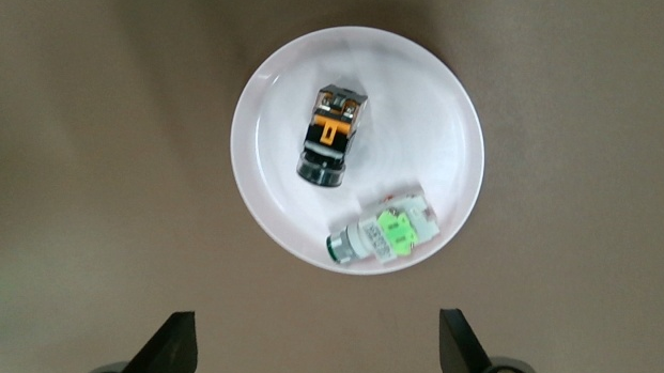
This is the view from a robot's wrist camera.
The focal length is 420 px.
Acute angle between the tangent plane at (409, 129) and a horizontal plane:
3°
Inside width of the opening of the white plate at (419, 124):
17.6 cm
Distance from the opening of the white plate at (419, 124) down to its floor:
1.3 cm
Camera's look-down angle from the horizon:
65°
